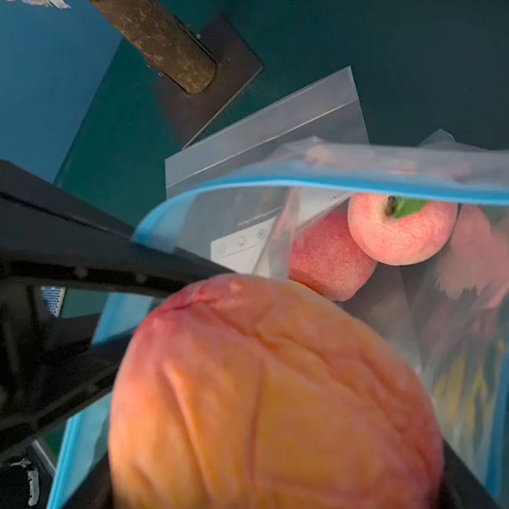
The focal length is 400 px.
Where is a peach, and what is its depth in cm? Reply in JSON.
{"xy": [272, 421], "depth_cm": 6.9}
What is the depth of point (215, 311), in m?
0.080
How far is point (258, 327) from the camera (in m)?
0.078
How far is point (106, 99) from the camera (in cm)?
68.4
